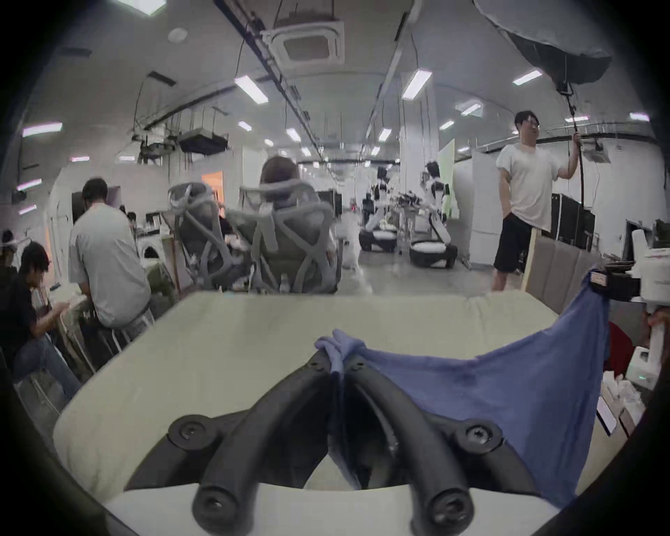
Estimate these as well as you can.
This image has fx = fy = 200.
Is the surface at [199, 389] nearer to the camera than the surface at [396, 239], or the other way round?
surface at [199, 389]
farther from camera: the surface at [337, 162] or the surface at [353, 268]?
surface at [337, 162]
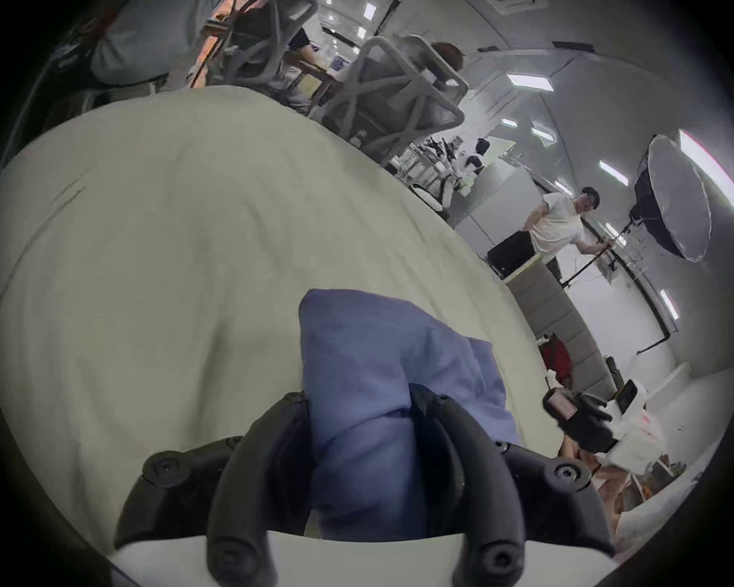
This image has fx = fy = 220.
Is the surface at [546, 293] nearer to the camera than the surface at [392, 243], or the other way round?
surface at [392, 243]
farther from camera: the surface at [436, 194] or the surface at [468, 446]?
surface at [436, 194]
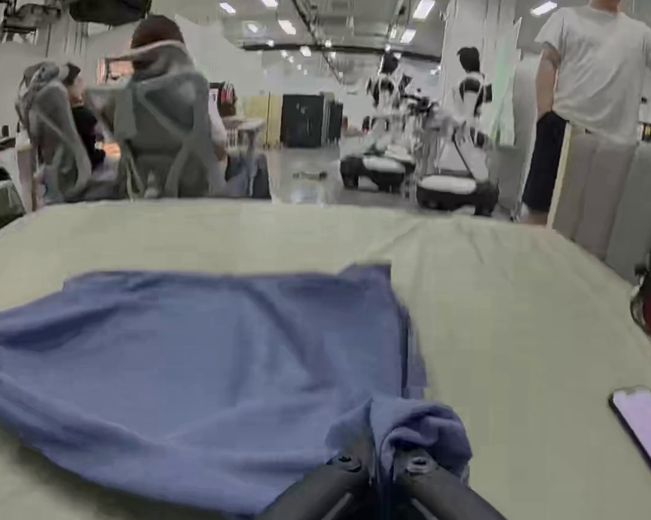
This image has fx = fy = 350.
Is the surface at [392, 39] nearer to the camera than the surface at [586, 59], or the other way round?
surface at [586, 59]
farther from camera: the surface at [209, 360] or the surface at [362, 43]?
surface at [362, 43]
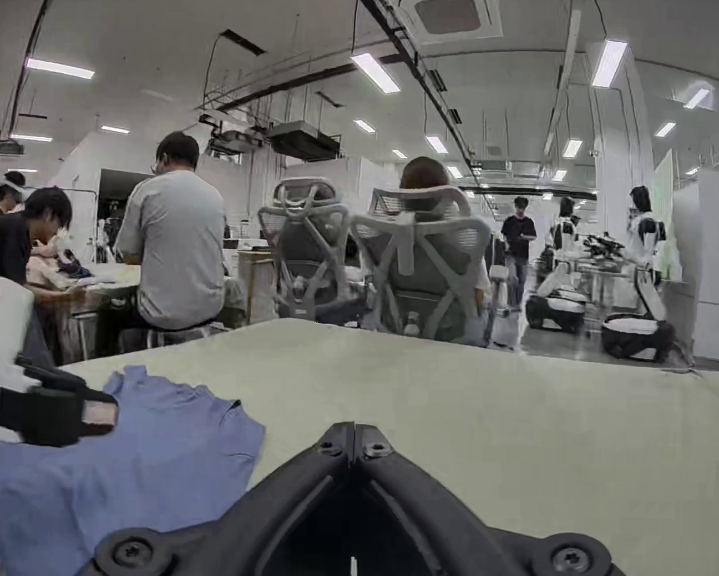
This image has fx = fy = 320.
Is the surface at [242, 47] nearer to the camera than the surface at [157, 235], or the other way round?
surface at [157, 235]
farther from camera: the surface at [282, 58] or the surface at [558, 419]?
surface at [282, 58]
